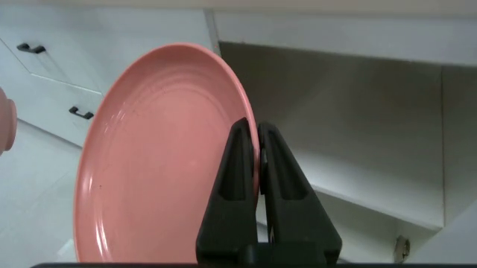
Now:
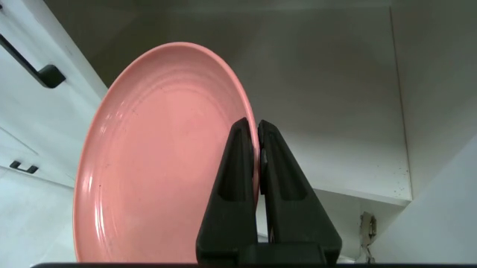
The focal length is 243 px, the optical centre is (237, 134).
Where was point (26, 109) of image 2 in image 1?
hidden
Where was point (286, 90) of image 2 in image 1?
[348, 130]
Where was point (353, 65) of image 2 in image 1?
[404, 118]
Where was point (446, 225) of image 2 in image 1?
[467, 244]
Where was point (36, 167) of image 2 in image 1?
hidden
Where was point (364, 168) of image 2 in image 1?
[407, 199]
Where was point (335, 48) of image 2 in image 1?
[390, 101]
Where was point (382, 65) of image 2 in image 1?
[429, 122]
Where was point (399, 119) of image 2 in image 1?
[438, 167]
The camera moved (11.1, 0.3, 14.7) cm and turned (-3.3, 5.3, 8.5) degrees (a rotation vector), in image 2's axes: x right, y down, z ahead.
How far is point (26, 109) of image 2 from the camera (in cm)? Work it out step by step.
In image 1: hidden, so can't triangulate
Depth by eye ≈ 37.0 cm
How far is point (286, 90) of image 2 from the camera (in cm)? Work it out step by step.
In image 1: (348, 130)
Lens distortion: small
Without the rotation = (348, 130) rotated by (3.3, -5.3, -8.5) degrees = (320, 102)
Parallax in x = 320 − 286 = 34 px
Pixels from centre = 320 − 237 = 83 px
Depth = (focal length × move right − pixels from centre × move ahead) / parallax = (243 × 11.1 − 83 × 14.7) / 34 = (2697.3 − 1220.1) / 34 = 1477.2 / 34 = 43.4 cm
